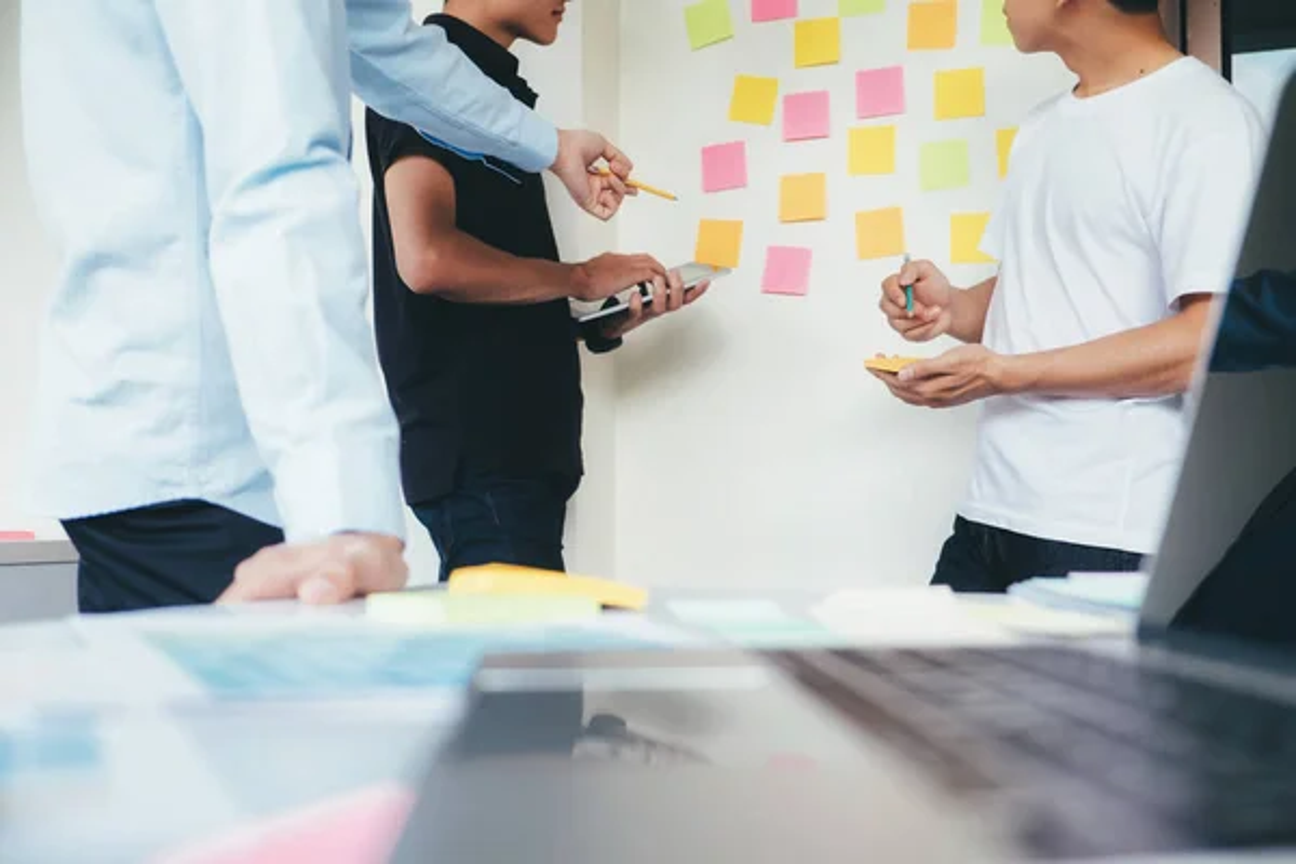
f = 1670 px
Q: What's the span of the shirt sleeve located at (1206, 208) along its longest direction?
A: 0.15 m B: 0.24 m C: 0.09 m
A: B: 0.24 m
